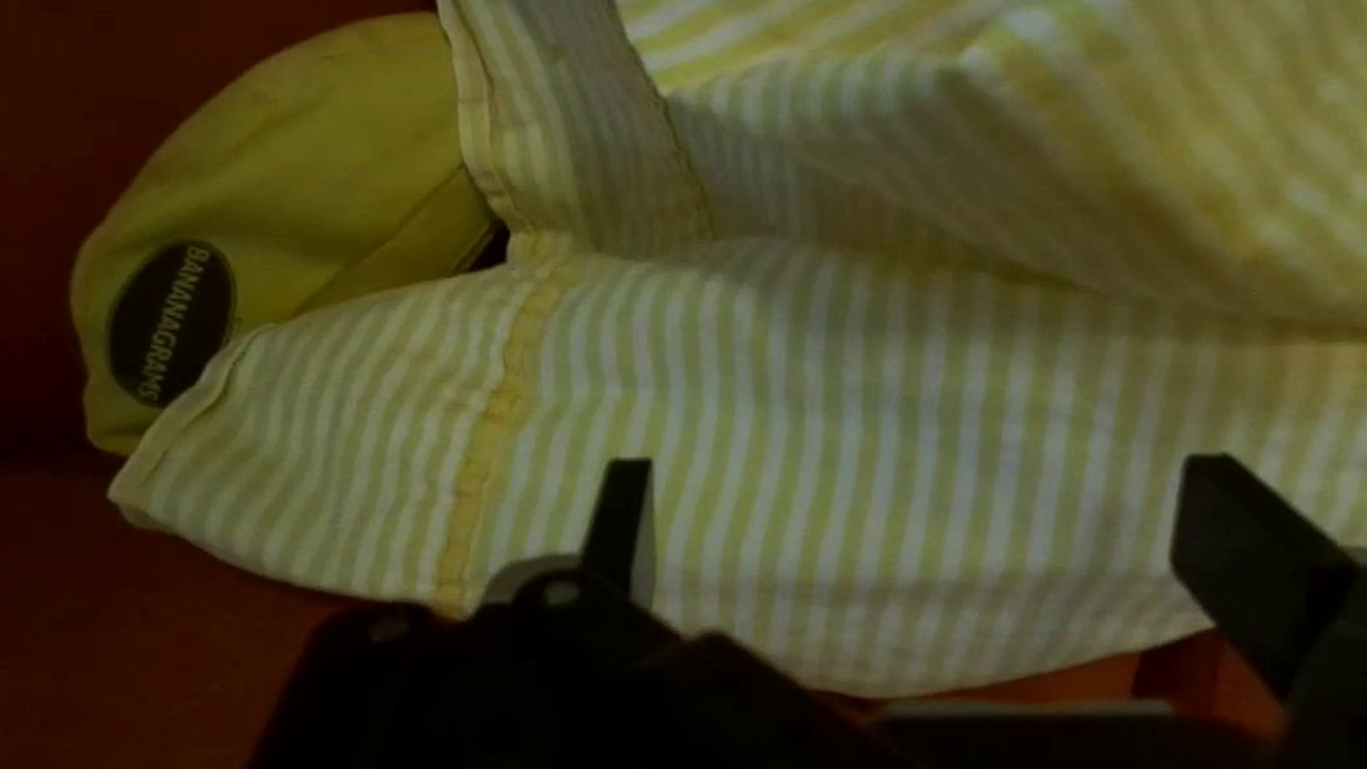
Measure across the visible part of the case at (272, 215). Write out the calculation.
Real size ≈ 12.9 cm
Edges: (73, 324), (456, 115)
Size in pixels = √((456 − 73)² + (324 − 115)²) = 436 px
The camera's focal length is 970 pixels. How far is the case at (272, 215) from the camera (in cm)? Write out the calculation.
Distance = focal length × real size / size in pixels = 970 × 12.9 / 436 = 28.7 cm
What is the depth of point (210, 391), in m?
0.279
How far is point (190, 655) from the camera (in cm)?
26.3
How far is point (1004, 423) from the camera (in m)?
0.199
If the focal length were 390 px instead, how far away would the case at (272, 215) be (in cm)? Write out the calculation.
Distance = focal length × real size / size in pixels = 390 × 12.9 / 436 = 11.5 cm
